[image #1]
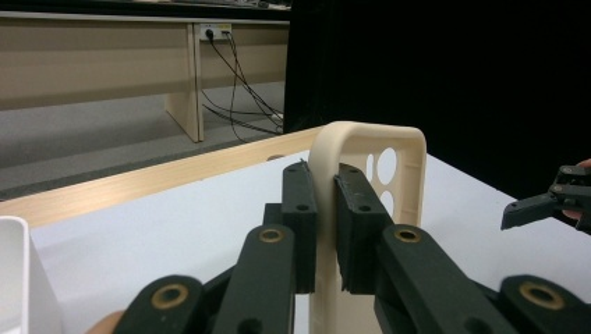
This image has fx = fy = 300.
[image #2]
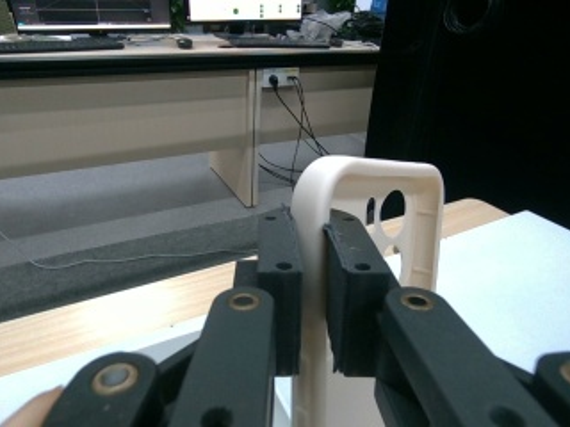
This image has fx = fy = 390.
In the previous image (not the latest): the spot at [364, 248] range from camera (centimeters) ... 8
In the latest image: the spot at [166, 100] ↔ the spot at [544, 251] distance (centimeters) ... 140
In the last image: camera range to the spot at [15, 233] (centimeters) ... 163
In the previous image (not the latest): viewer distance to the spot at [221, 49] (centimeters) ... 162
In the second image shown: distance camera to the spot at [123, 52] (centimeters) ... 126
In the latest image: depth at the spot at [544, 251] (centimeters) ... 55
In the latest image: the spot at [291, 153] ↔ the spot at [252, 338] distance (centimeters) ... 213
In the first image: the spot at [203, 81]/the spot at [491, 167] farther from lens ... spot at [203, 81]
